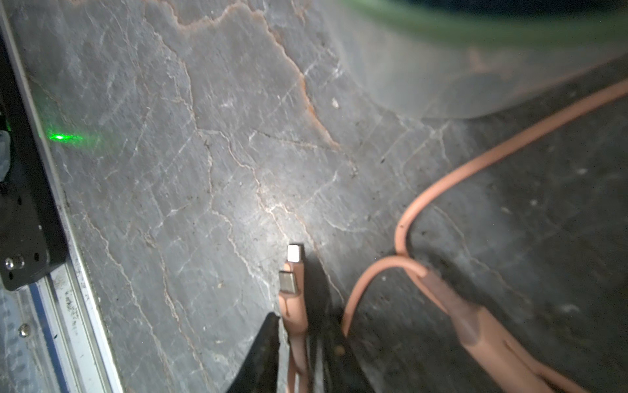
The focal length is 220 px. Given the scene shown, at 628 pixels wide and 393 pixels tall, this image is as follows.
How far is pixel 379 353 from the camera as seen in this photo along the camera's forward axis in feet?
0.30

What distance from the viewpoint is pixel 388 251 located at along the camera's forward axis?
8.7 centimetres

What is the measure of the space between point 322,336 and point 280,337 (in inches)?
0.84

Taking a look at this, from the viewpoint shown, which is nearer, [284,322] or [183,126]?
[284,322]

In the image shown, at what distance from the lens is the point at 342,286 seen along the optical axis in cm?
9.4

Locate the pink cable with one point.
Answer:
[292,306]

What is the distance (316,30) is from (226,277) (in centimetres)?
11.5

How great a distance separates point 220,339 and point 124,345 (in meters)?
0.08

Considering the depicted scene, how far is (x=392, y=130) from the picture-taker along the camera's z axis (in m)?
0.08

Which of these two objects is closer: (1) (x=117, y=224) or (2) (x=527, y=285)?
(2) (x=527, y=285)

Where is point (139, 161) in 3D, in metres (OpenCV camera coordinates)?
(-0.094, -0.019, 0.128)

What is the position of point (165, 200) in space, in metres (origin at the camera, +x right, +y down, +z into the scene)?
(-0.076, 0.002, 0.123)

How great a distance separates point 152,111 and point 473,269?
16.6cm

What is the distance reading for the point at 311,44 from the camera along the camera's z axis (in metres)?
0.09

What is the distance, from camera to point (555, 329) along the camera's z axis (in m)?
0.07

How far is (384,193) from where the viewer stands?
0.09m

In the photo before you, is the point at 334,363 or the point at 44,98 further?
the point at 44,98

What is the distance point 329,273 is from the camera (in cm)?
9.5
